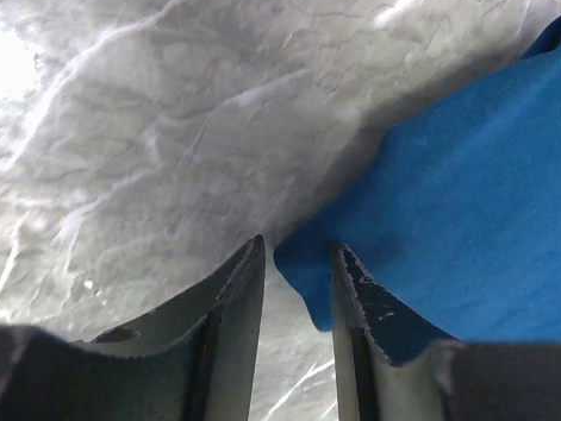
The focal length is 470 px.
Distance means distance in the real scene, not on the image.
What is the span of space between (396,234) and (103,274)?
0.301 feet

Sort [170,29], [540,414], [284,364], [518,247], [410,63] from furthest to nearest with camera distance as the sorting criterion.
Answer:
1. [284,364]
2. [518,247]
3. [410,63]
4. [170,29]
5. [540,414]

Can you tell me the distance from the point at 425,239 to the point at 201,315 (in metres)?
0.088

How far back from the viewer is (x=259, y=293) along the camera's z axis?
0.471 ft

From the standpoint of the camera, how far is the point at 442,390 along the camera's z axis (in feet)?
0.113

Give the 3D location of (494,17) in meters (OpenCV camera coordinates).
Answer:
(0.065, -0.058, 0.133)

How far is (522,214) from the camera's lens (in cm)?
15.0

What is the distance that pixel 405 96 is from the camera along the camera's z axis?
0.462 ft

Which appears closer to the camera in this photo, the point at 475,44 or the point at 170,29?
the point at 170,29

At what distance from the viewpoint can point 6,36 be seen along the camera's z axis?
0.345 ft

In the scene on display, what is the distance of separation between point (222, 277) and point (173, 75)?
2.07 inches

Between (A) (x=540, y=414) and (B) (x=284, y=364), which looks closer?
(A) (x=540, y=414)

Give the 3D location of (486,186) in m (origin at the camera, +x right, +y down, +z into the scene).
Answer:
(0.065, -0.008, 0.141)

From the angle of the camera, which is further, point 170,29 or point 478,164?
point 478,164

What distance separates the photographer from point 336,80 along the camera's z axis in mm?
132

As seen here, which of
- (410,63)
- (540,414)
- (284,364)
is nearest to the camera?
(540,414)

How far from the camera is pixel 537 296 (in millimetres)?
181

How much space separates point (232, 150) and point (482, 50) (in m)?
0.083

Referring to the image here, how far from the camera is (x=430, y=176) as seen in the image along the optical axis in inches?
5.34

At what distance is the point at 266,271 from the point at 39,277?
7.0cm

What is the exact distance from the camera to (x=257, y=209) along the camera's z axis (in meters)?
0.150

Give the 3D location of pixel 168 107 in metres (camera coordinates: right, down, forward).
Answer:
(-0.029, -0.027, 0.124)
